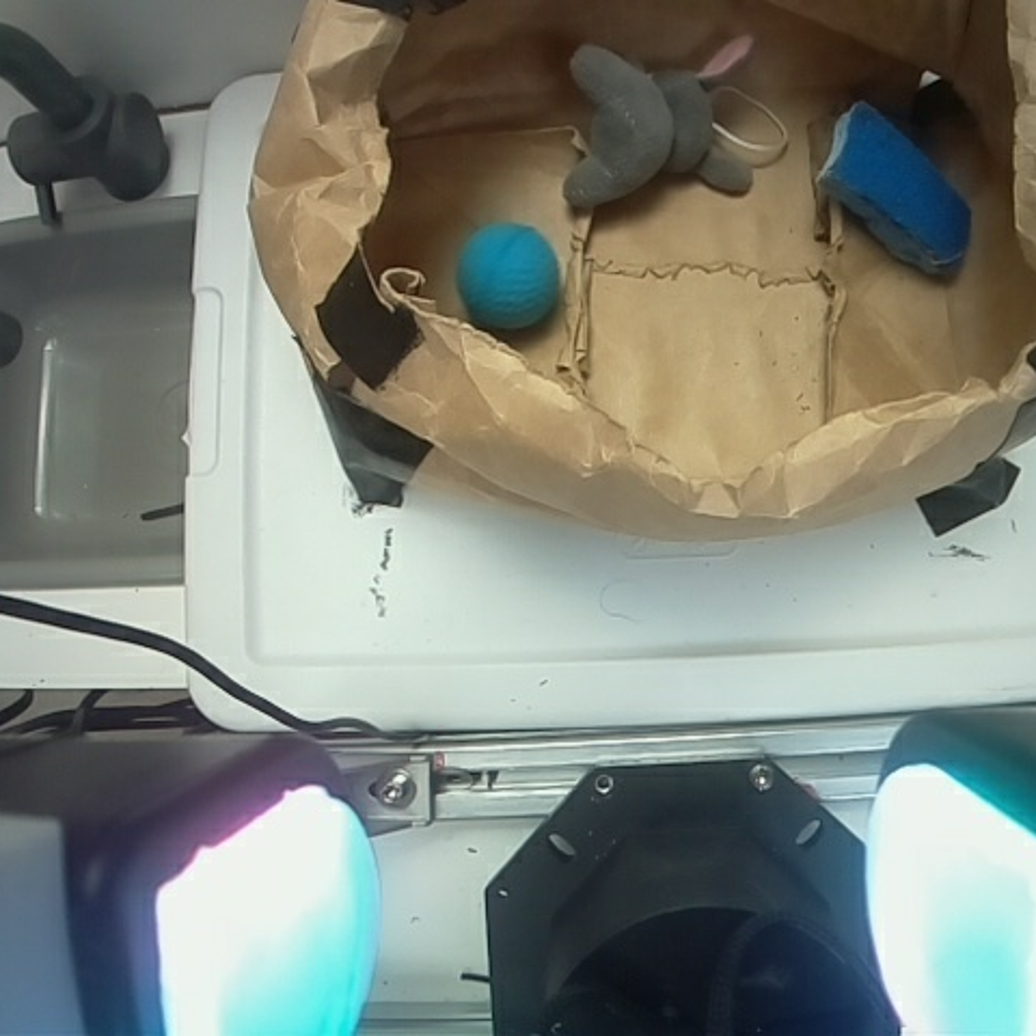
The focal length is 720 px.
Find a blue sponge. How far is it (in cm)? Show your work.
Position in the image: (898, 191)
Edge pixels: (868, 227), (930, 161)
Size in the image = sqrt((930 - 868)^2 + (227 - 161)^2) = 91 px
True size: about 3.3 cm
Distance = focal length * true size / size in the image = 720 * 3.3 / 91 = 26.1 cm
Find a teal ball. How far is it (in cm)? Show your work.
Position in the image: (508, 277)
Edge pixels: (508, 223), (508, 329)
Size in the image = 329 - 223 = 106 px
True size: about 4.1 cm
Distance = focal length * true size / size in the image = 720 * 4.1 / 106 = 27.8 cm
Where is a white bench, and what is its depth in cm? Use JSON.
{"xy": [693, 614], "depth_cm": 29.0}
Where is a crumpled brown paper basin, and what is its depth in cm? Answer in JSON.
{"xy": [648, 486], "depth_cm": 16.7}
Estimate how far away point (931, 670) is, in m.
0.286
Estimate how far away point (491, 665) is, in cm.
29.0
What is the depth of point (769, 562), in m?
0.292
